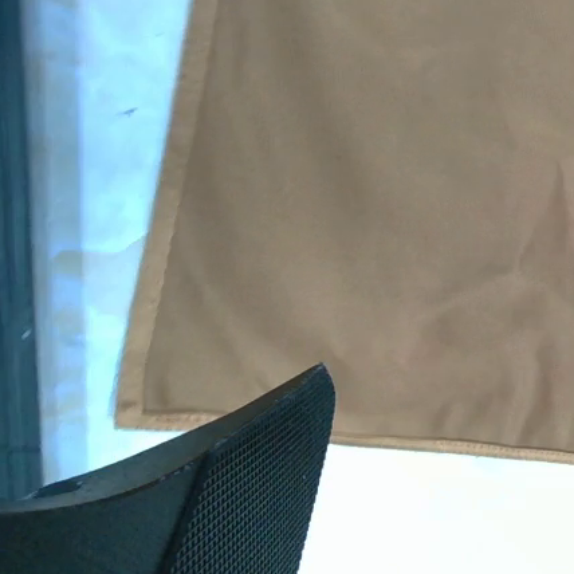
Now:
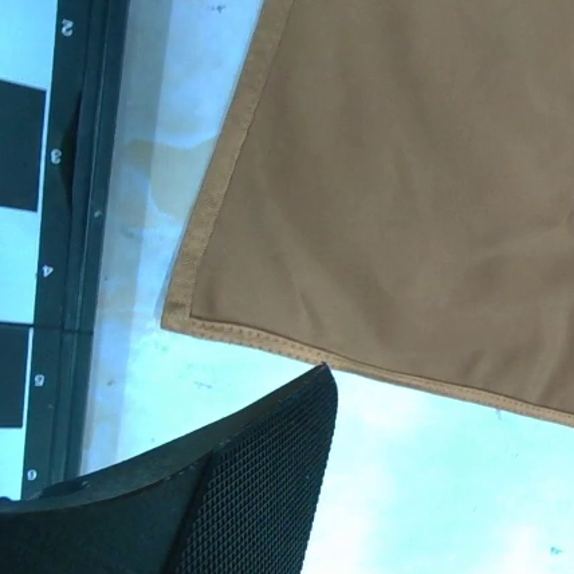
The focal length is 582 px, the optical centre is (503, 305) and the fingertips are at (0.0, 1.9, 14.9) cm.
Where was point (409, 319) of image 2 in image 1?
[371, 383]
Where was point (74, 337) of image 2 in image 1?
[21, 455]
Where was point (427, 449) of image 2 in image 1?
[407, 504]
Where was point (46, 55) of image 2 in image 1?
out of view
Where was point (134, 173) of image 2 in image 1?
[67, 283]
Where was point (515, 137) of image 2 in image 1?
[455, 189]
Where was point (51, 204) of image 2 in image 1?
out of view
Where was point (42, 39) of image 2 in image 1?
out of view
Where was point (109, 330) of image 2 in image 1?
[64, 435]
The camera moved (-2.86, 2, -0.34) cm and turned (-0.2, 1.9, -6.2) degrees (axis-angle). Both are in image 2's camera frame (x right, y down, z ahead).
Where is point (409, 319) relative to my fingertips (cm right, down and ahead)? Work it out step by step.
Same point in image 1: (371, 383)
Lens distortion: small
Corrected for the turn = (371, 383) rotated by (0.2, -1.9, 6.2) degrees = (343, 366)
Parallax in x = 343 − 409 = -66 px
Pixels from centre = 343 − 503 = -160 px
Depth = (focal length × move right − pixels from centre × move ahead) ÷ parallax = (582 × (-2.86) − (-160) × (-0.34)) ÷ (-66) = (-1664.52 − 54.4) ÷ (-66) = -1718.92 ÷ (-66) = 26.0 cm
Right of the camera = (x − centre x) × depth ÷ focal length = (409 − 503) × 26.0 ÷ 582 = -4.2 cm
Down from the camera = (y − centre y) × depth ÷ focal length = (319 − 305) × 26.0 ÷ 582 = 0.6 cm
From the fingertips = (right, down, depth) − fingertips = (-4.2, 0.6, 26.0) − (0.0, 1.9, 14.9) = (-4.2, -1.3, 11.1) cm
Would closing now pinch that exact spot? no
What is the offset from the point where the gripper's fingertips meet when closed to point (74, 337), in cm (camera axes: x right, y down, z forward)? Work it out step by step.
Same point in image 1: (21, 455)
Lens distortion: small
Corrected for the turn = (21, 455) rotated by (0.2, -1.9, 6.2) degrees = (-26, 402)
Parallax in x = -26 − 74 = -100 px
Pixels from centre = -26 − 503 = -529 px
Depth = (focal length × move right − pixels from centre × move ahead) ÷ parallax = (582 × (-2.86) − (-529) × (-0.34)) ÷ (-100) = (-1664.52 − 179.86) ÷ (-100) = -1844.38 ÷ (-100) = 18.4 cm
Right of the camera ≈ -13.8 cm
Down from the camera ≈ 1.0 cm
From the fingertips = (right, down, depth) − fingertips = (-13.8, 1.0, 18.4) − (0.0, 1.9, 14.9) = (-13.8, -0.9, 3.5) cm
Would closing now pinch that exact spot? no
